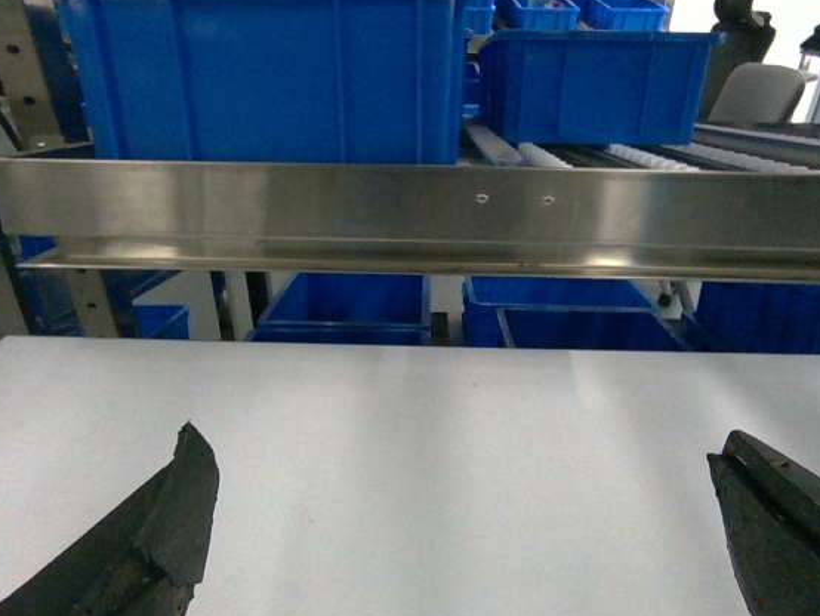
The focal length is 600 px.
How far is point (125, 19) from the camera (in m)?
0.492
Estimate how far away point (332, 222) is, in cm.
53.6
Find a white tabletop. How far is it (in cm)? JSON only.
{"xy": [447, 447], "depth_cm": 48.0}
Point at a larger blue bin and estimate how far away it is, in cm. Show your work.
Position in the image: (255, 62)
Edges: (76, 60), (461, 65)
Apparent span = sqrt((461 - 76)^2 + (65 - 60)^2) = 385 px
Actual span ≈ 32.7 cm
Distance from the camera = focal length * actual span / apparent span = 600 * 32.7 / 385 = 51.0 cm
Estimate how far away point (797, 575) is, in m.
0.078
